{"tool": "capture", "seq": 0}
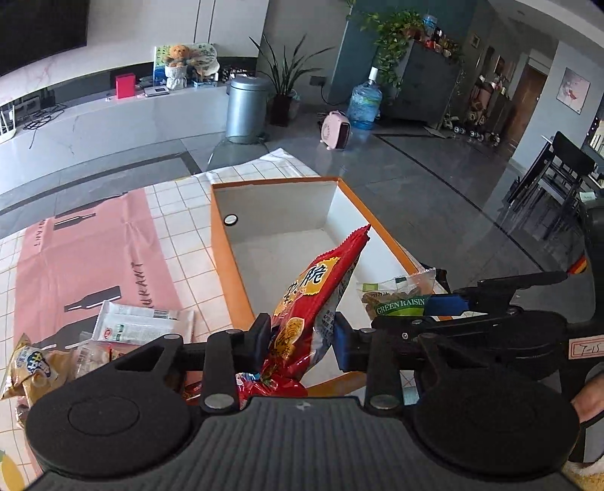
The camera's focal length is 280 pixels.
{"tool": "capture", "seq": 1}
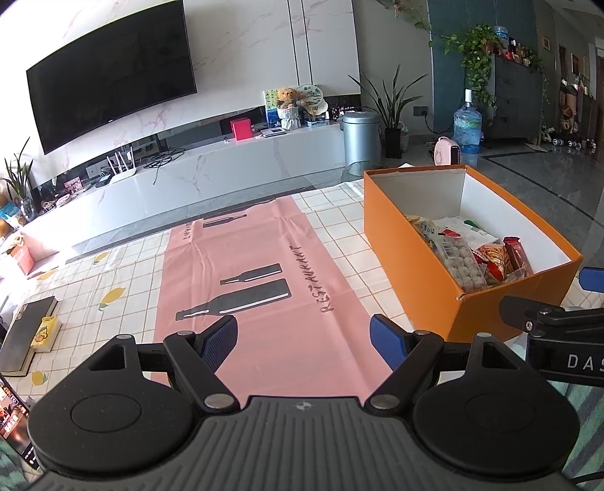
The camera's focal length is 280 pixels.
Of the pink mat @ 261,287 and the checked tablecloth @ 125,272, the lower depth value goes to the pink mat.
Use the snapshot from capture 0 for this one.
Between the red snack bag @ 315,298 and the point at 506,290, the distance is 149 millimetres.
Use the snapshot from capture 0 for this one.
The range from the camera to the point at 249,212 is 415 millimetres.
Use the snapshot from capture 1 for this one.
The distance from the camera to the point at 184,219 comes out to 1524 millimetres.
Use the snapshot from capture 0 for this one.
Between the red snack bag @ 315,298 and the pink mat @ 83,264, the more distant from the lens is the pink mat.
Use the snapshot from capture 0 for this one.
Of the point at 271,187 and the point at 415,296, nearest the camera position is the point at 415,296.
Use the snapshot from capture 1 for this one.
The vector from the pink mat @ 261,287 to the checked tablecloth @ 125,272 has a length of 299 millimetres.
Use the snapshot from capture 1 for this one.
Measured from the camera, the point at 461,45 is 1621 millimetres away.
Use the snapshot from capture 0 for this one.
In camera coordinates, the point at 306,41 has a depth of 1715 millimetres.
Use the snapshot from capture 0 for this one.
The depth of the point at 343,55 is 1962 millimetres.
